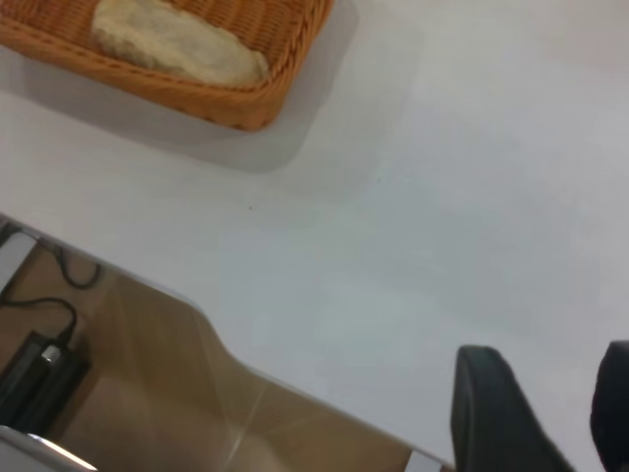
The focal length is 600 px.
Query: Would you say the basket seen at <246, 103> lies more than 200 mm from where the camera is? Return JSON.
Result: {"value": true}
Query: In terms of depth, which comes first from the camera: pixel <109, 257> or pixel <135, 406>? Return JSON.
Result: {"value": "pixel <109, 257>"}
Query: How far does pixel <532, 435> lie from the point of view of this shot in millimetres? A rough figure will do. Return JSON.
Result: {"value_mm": 89}
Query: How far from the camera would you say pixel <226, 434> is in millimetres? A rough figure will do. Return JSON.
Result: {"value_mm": 1210}
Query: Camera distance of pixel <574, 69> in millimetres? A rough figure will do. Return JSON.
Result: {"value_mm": 514}
